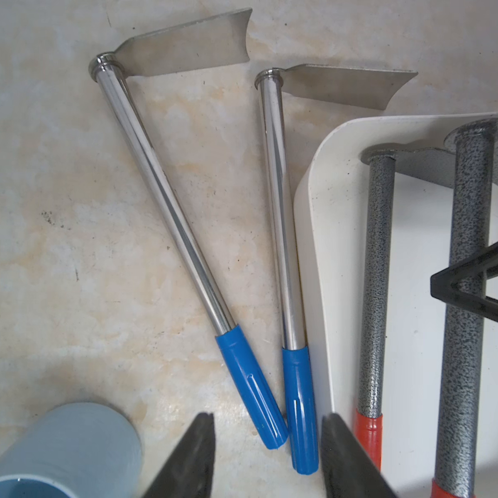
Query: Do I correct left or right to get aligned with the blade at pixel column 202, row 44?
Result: It's left for the blade at pixel column 202, row 44.
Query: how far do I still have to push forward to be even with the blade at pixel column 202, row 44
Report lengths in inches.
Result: 9.0 in along the approach axis.
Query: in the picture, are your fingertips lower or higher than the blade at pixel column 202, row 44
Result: In the picture, the fingertips appear lower than the blade at pixel column 202, row 44.
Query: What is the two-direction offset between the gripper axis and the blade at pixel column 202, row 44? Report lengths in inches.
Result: Move the gripper 1.8 in left and 5.2 in up.
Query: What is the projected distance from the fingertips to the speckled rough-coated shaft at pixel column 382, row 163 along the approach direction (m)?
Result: 0.190 m in the pointing direction.
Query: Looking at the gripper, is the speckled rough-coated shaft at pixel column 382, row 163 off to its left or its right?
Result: Right, I think.
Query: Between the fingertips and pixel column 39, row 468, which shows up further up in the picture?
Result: The fingertips are further up in the picture.
